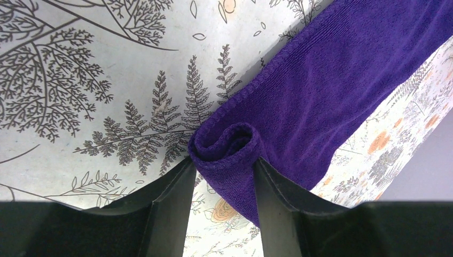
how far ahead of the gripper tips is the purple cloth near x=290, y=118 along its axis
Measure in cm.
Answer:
Looks like 3.6 cm.
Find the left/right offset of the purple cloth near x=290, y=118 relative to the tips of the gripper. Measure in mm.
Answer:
49 mm right, more or less.
